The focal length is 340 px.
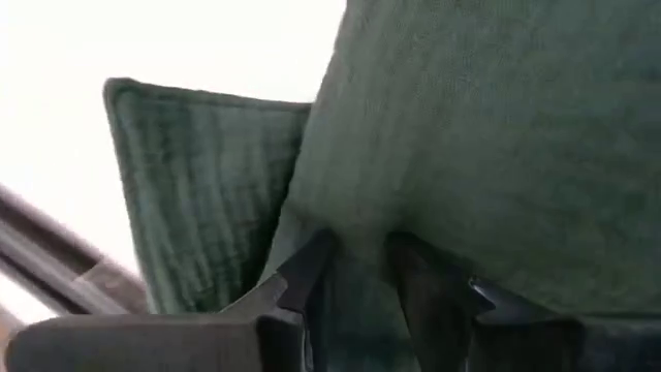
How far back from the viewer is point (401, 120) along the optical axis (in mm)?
92

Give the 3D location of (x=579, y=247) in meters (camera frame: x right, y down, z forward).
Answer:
(0.068, 0.016, 0.091)

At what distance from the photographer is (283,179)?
0.362ft

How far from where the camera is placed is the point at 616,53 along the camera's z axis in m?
0.071

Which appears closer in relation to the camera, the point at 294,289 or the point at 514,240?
the point at 294,289

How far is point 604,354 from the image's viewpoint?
36 mm

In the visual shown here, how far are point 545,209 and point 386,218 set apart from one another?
0.144ft

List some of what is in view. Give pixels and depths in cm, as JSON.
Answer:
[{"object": "cloth", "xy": [356, 264], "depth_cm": 11.1}, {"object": "green garment", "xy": [356, 222], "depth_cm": 10.6}]

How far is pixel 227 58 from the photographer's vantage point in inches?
4.26

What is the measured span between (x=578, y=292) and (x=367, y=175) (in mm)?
70

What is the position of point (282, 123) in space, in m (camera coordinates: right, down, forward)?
(-0.015, -0.020, 0.102)

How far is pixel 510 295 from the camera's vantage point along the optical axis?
6.4cm

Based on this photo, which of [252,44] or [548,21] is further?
[252,44]

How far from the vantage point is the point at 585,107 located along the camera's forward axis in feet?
0.256

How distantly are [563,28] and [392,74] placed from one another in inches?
1.52

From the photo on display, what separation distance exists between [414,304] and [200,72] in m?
0.101

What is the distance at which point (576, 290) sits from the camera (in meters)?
0.095

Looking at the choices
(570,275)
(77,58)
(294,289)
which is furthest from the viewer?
(77,58)
